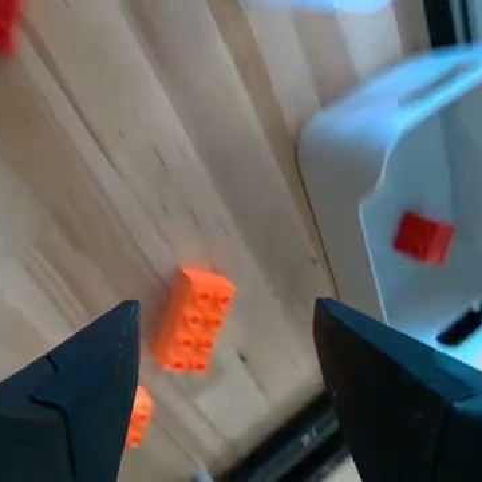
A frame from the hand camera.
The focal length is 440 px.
(1) Would the white bin at (441, 142) require a move to the left to line up with the stationary gripper?
Solution: yes
(2) Pick the white bin at (441, 142) as your reference: is the small orange block at (185, 342) to the left or to the right in the frame?
Solution: left
(3) Imagine someone sliding the small orange block at (185, 342) over to the red block at (422, 240). Right or left, in the image?
Solution: right
(4) vertically in the picture, does the red block at (422, 240) go down or up to reach the small orange block at (185, 342)?
Solution: down
(5) In the image, going from the red block at (422, 240) to the white bin at (441, 142), is the direction up or down?
Solution: up
